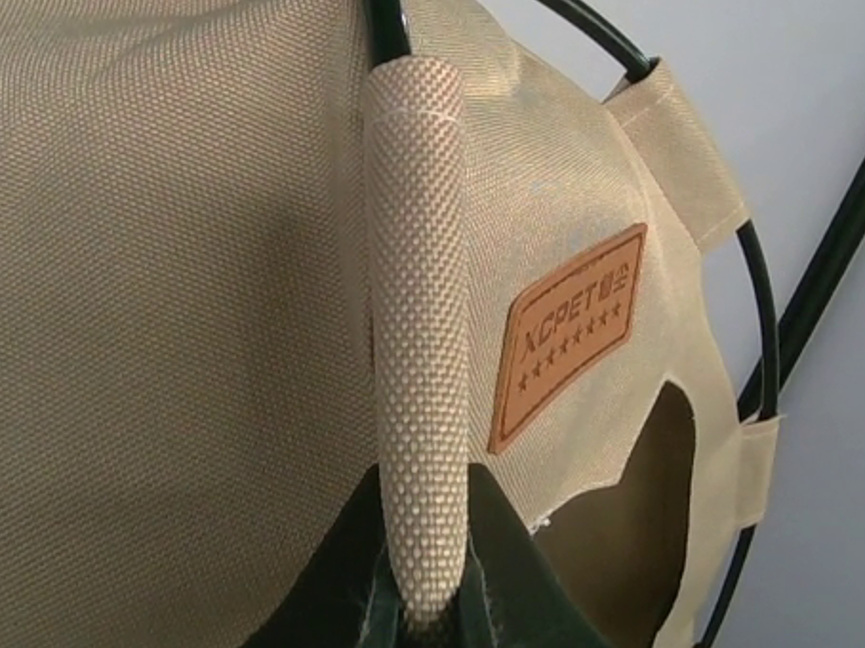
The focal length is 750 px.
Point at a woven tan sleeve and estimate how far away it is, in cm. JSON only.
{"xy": [420, 313], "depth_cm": 7.3}
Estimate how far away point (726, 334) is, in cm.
90.9
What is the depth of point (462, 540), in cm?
7.0
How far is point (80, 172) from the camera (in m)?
0.108
